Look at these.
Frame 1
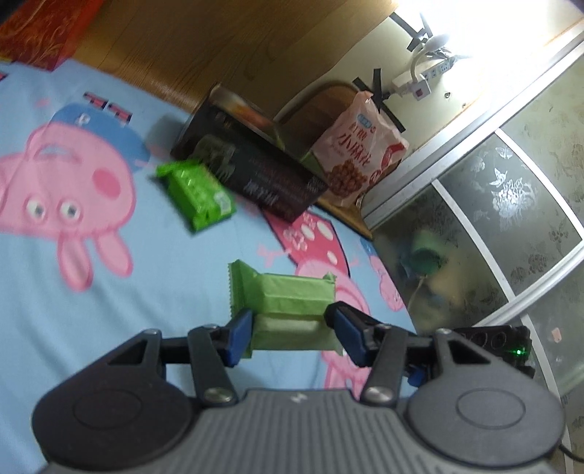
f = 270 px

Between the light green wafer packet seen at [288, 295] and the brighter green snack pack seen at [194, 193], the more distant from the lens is the brighter green snack pack.
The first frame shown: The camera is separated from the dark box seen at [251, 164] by 312 millimeters.
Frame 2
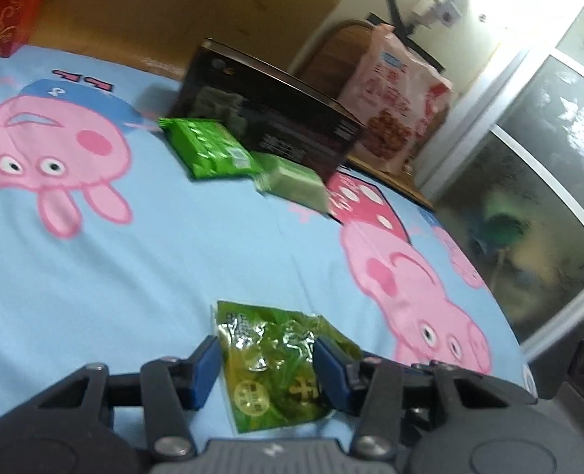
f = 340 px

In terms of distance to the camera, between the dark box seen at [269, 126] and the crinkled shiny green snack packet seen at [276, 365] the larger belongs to the dark box.
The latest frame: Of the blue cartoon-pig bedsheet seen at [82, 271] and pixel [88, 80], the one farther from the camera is pixel [88, 80].
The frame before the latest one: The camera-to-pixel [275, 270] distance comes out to 300 millimeters.
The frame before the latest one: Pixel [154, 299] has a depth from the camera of 170 millimeters.
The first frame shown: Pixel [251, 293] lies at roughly 149 millimeters from the camera.
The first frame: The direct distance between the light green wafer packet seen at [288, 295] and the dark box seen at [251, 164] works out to 214 millimeters.
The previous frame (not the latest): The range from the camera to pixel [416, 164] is 717 millimeters.
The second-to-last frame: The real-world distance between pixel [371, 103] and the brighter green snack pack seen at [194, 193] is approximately 405 millimeters.
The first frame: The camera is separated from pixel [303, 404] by 58 millimeters.
